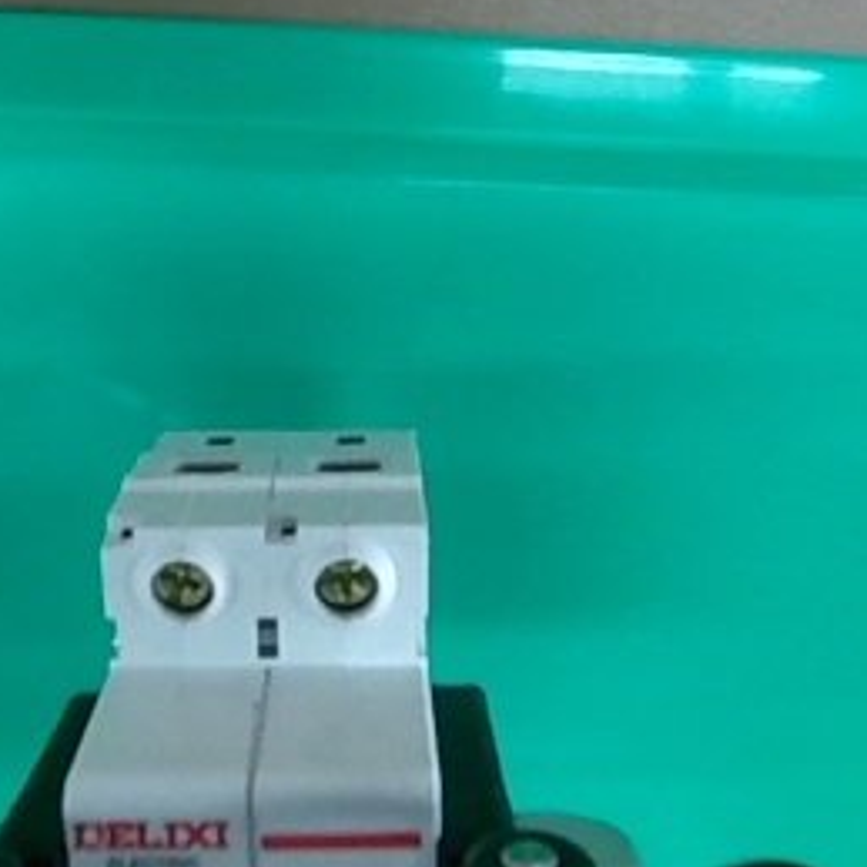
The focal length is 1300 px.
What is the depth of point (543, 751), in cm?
23.5
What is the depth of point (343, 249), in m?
0.21
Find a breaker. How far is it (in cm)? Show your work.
Location: (252, 801)
Edges: (75, 758), (436, 758)
Size in pixels = 436 − 75 = 361 px
Actual size ≈ 3.6 cm
Distance from the camera = focal length × actual size ÷ size in pixels = 1300 × 3.6 ÷ 361 = 13.0 cm
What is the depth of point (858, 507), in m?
0.22
